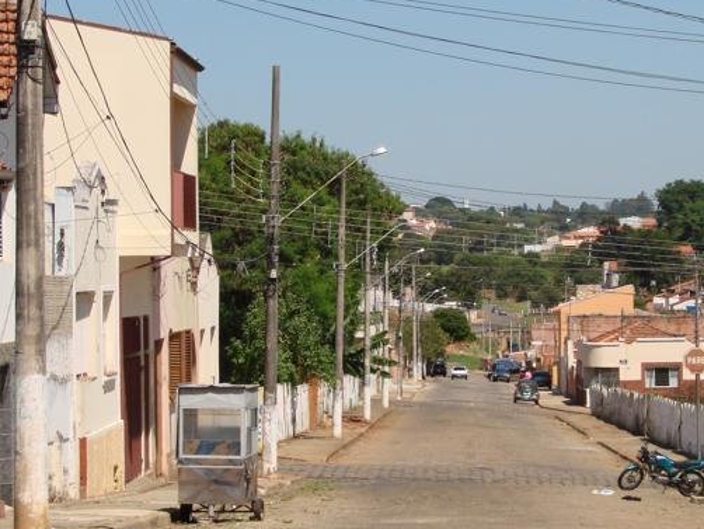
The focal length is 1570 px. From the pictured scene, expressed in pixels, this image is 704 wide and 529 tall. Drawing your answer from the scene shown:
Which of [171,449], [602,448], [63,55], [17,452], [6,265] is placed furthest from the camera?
[602,448]

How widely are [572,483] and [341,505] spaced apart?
9337 mm

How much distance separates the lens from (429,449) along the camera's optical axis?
49234 mm

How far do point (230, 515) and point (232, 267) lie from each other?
29999 mm

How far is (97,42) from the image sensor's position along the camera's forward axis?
35.4 meters

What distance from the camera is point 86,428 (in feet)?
95.6

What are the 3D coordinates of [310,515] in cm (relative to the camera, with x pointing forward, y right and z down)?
(2708, -71, 433)

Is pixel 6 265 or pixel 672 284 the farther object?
pixel 672 284

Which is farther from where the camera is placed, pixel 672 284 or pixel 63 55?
pixel 672 284

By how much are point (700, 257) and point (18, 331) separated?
102 feet

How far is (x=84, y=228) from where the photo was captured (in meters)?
29.3

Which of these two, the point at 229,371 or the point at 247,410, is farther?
the point at 229,371

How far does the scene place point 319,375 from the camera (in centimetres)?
5974

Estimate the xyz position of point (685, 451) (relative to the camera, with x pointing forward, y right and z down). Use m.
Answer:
(53.09, 11.37, 6.37)

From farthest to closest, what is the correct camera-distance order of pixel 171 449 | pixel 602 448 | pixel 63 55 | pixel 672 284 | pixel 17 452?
pixel 672 284 > pixel 602 448 > pixel 171 449 > pixel 63 55 > pixel 17 452

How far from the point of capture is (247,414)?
2578 cm

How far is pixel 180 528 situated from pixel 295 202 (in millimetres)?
39894

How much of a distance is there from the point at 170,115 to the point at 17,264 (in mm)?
18658

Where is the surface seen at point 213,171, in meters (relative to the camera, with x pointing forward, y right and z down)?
(62.47, -5.46, -3.67)

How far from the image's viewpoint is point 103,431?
3057 centimetres

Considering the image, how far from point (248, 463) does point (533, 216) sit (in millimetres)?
52548

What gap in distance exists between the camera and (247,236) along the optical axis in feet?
193

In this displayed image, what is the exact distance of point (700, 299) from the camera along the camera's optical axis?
5203 cm
